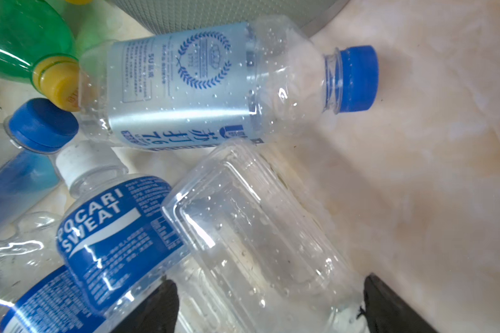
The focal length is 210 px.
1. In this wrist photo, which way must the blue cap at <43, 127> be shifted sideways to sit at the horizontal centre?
right
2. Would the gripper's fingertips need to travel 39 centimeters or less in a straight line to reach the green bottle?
yep
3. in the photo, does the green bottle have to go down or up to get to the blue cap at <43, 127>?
down
